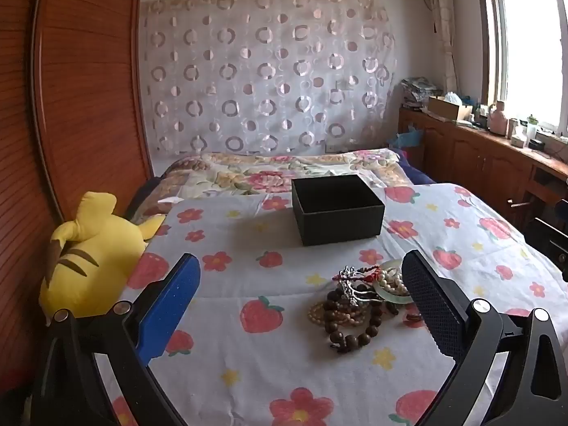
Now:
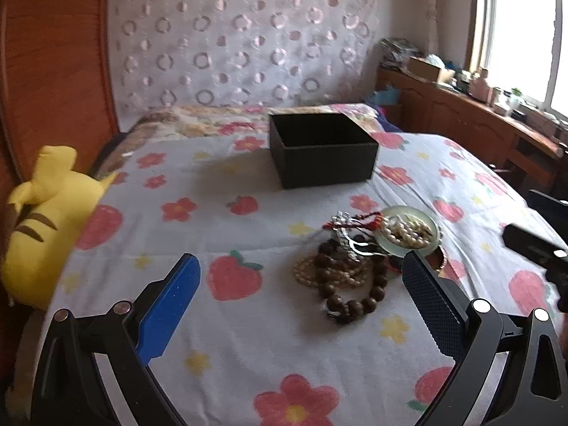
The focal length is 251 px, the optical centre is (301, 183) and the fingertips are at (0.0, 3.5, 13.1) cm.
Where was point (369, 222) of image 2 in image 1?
[370, 274]
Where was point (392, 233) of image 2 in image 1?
[388, 283]
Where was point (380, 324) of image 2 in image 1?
[372, 354]
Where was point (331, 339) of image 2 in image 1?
[332, 364]
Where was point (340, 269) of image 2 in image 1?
[344, 312]
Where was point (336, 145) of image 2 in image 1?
[347, 209]
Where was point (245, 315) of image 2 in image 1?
[268, 344]
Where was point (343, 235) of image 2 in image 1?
[347, 285]
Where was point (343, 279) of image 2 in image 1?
[345, 319]
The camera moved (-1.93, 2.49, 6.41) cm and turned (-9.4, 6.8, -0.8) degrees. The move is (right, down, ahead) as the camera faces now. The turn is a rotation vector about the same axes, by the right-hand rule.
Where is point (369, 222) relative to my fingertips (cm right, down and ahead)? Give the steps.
Same point in image 1: (370, 274)
Lens distortion: too large to triangulate
Estimated depth ≈ 23.4 cm
Right of the camera ≈ 6.6 cm
Down from the camera ≈ 3.7 cm
Offset = (right, down, depth) - fingertips = (6.6, 3.7, 23.4) - (0.0, 3.5, 13.1) = (6.6, 0.2, 10.3) cm
Is that point where the fingertips would close? no
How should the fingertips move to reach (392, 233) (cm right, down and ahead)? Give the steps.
Same point in image 1: (388, 283)
Lens distortion: too large to triangulate
Estimated depth ≈ 23.1 cm
Right of the camera ≈ 8.9 cm
Down from the camera ≈ 4.9 cm
Offset = (right, down, depth) - fingertips = (8.9, 4.9, 23.1) - (0.0, 3.5, 13.1) = (8.9, 1.4, 10.0) cm
Is that point where the fingertips would close? no
